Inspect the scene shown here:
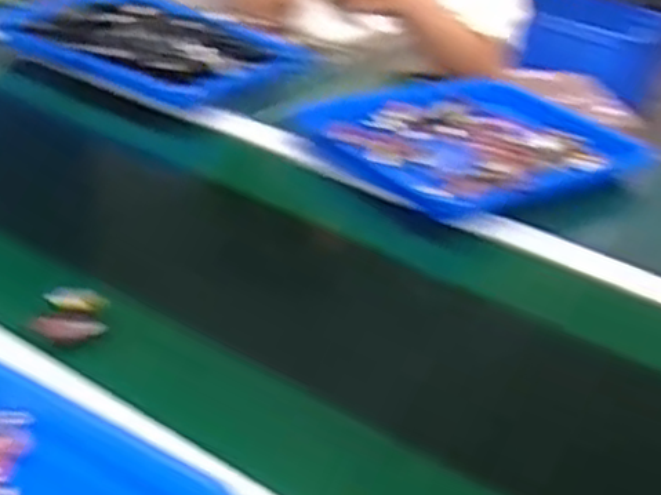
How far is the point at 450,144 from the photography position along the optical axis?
3.164 feet

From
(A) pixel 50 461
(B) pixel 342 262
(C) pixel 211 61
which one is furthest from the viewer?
(B) pixel 342 262

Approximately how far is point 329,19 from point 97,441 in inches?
34.57

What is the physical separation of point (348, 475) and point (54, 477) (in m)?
0.72

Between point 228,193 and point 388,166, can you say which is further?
point 228,193

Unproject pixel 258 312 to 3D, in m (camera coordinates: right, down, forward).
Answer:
(-0.109, 0.098, 1.419)

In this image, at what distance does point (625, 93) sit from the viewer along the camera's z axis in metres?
2.39

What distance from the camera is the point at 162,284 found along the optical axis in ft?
4.76

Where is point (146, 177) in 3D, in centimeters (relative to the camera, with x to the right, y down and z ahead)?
(-27.9, -10.7, 141.6)

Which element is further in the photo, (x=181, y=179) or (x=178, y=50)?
(x=181, y=179)

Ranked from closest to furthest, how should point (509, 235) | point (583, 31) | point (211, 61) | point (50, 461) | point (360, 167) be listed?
point (50, 461) → point (509, 235) → point (360, 167) → point (211, 61) → point (583, 31)

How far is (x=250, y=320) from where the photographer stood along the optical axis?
1.43 m

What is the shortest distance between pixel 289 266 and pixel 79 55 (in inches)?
19.86

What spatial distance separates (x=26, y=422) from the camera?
53.3 centimetres

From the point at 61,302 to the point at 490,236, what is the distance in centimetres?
38.4

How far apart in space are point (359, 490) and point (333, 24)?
0.62 meters

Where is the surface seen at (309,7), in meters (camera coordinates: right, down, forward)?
(-0.029, -0.331, 1.298)

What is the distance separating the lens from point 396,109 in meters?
1.02

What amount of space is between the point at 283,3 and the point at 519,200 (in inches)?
19.90

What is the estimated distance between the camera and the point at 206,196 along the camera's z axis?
1420mm

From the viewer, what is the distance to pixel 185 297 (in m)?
1.44

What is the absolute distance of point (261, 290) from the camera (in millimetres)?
1421
